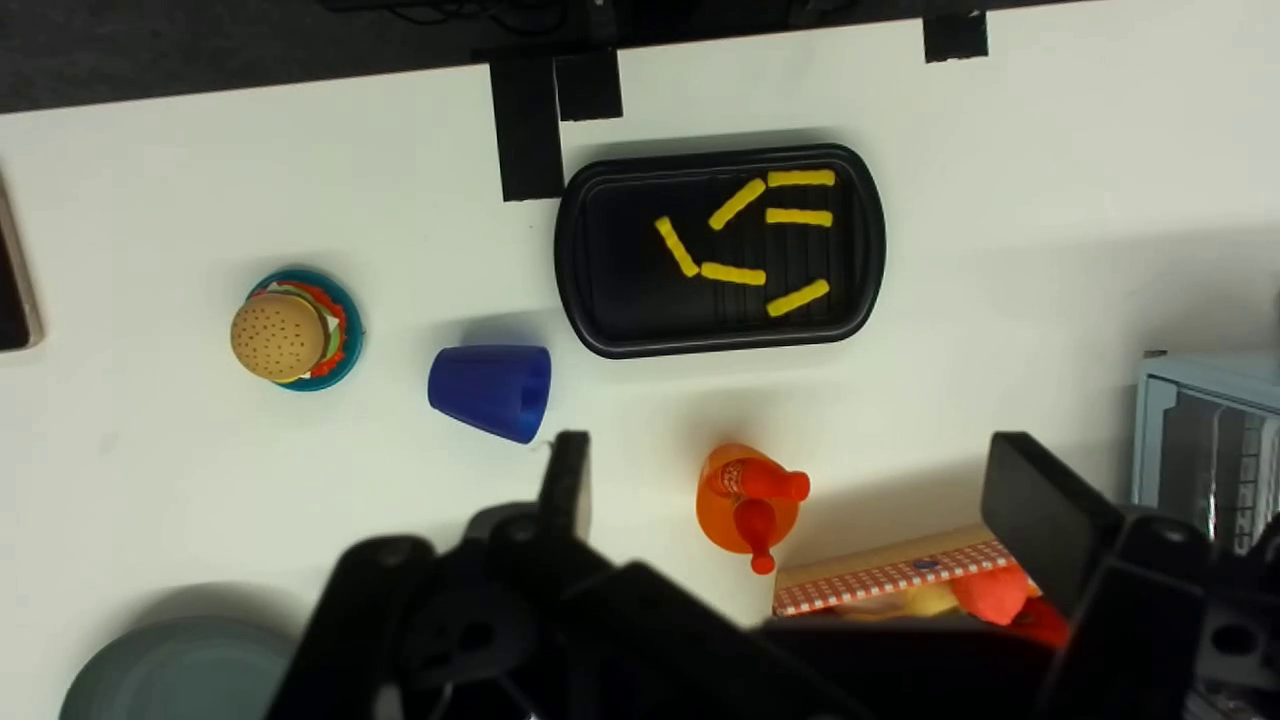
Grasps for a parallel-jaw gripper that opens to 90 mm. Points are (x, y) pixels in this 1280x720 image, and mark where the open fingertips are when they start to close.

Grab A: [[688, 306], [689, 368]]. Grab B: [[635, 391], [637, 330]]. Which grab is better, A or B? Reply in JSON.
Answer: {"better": "A", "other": "off_balance"}

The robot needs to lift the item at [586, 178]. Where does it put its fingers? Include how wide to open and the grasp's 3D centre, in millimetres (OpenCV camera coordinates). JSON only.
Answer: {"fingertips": [[717, 247], [720, 296]], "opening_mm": 40, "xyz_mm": [62, -72, 596]}

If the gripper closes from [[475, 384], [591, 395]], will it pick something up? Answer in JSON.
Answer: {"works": false, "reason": "finger_hits_object"}

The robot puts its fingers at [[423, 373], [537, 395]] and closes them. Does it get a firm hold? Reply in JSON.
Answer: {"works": true}

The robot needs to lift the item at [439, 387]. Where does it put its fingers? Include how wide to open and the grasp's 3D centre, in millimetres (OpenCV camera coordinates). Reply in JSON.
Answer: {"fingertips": [[486, 437], [501, 335]], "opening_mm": 83, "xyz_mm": [-116, 20, 570]}

